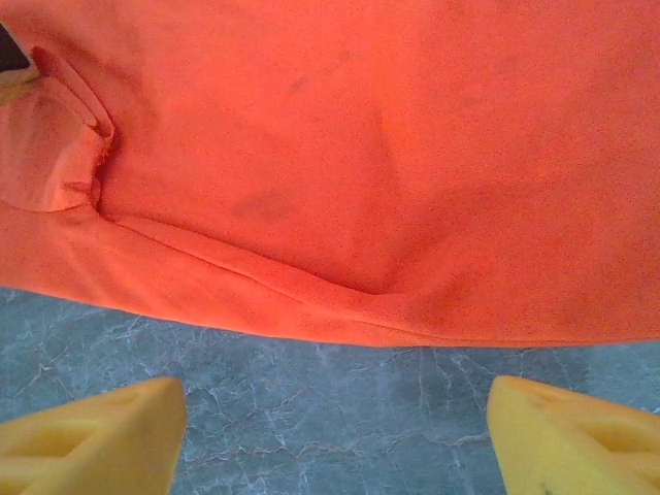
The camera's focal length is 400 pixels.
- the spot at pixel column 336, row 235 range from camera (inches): 7.9
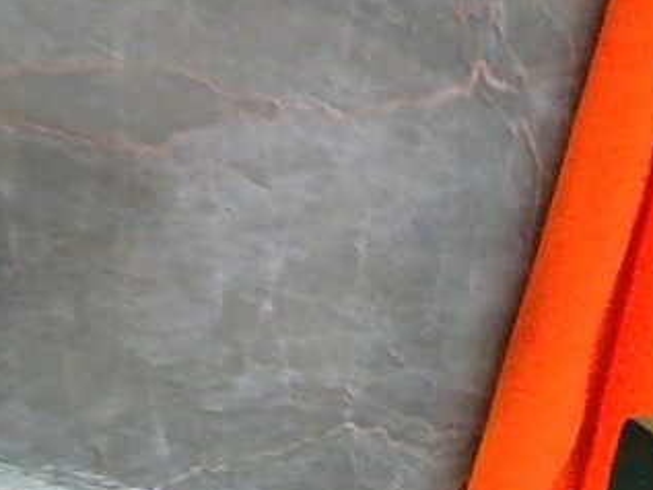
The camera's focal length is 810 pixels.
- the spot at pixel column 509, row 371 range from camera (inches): 8.5
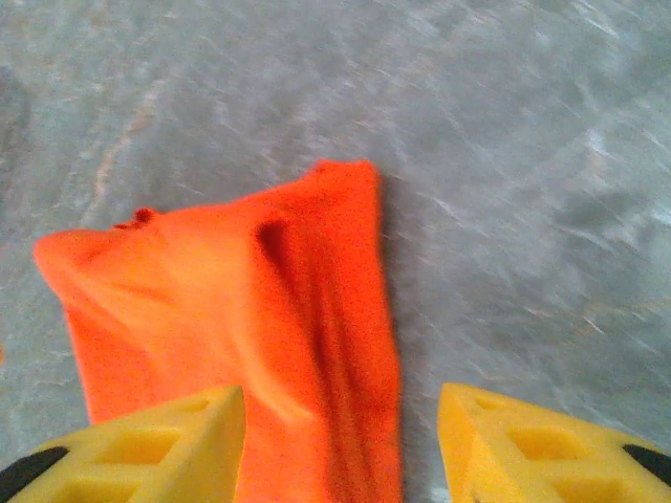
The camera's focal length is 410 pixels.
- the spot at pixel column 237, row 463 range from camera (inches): 3.5
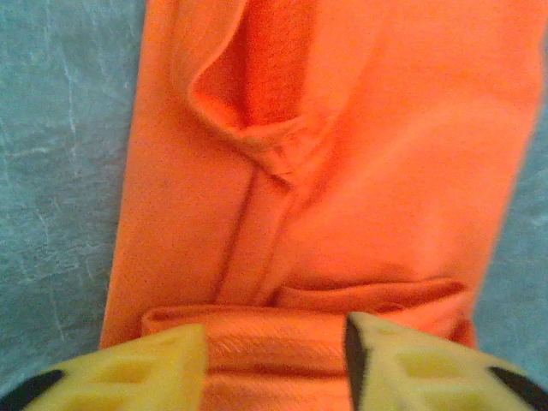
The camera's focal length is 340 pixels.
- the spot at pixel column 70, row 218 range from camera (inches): 3.7
